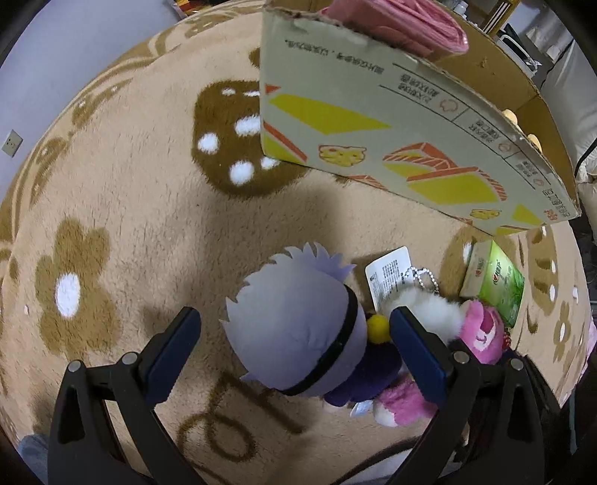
| depth at the beige flower-patterned carpet near (122, 224) | 0.126 m |
| pixel (226, 139) or pixel (409, 162) in front | pixel (409, 162) |
| pixel (194, 263) depth value | 0.132 m |
| depth of pixel (268, 100) | 0.093 m |
| pixel (111, 192) depth estimate | 0.129 m |
